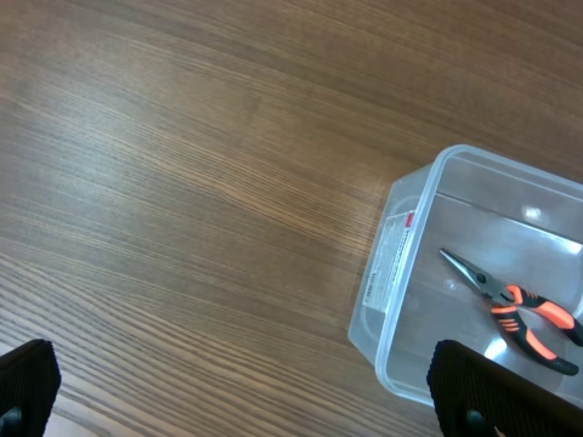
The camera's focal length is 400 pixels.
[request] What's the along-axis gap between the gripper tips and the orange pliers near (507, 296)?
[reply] 0.23 m
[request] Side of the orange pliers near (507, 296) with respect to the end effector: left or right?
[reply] right
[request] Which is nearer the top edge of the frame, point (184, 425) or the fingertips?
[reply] the fingertips
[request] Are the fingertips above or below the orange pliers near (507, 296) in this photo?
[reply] below
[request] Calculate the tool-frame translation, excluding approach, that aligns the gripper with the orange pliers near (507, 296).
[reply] right 0.24 m / down 0.16 m
